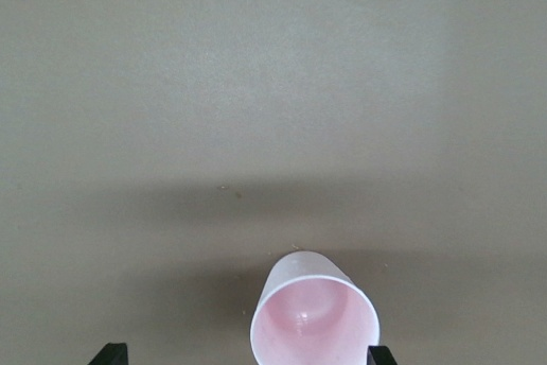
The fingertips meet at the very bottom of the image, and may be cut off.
> How far should you strafe to line up with the pink cup? In m, please.
right 0.041
> Tell me whether the jaws would still fall short of the pink cup once pushed 0.071 m along their axis. Reply YES or NO.
YES.
